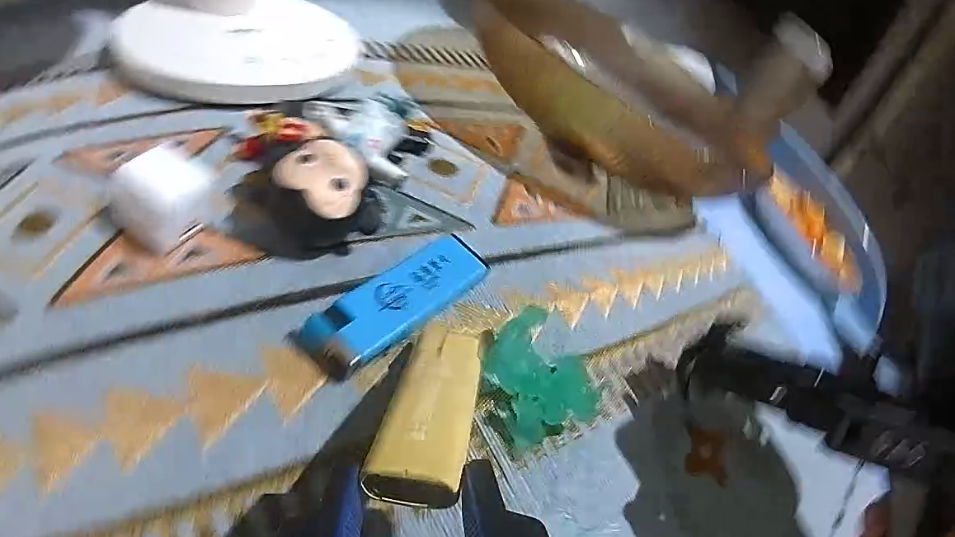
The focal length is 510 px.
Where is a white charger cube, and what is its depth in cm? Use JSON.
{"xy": [159, 196], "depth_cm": 15.1}
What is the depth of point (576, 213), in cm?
27.9
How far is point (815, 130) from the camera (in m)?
1.068
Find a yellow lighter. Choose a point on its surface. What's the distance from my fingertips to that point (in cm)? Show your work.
Where the fingertips would meet: at (407, 475), depth ≈ 13.1 cm
Yellow lighter: at (416, 457), depth ≈ 12.1 cm
Ahead = object depth - fingertip depth = 12.1 - 13.1 = -1.0 cm
Right of the fingertips ≈ 0.2 cm
Down from the fingertips ≈ -0.7 cm
Straight-line distance = √(ahead² + right² + down²) = √((-1.0)² + 0.2² + (-0.7)²) = 1.2 cm
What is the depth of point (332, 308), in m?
0.166
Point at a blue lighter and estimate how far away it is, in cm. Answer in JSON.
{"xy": [374, 316], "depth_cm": 17.0}
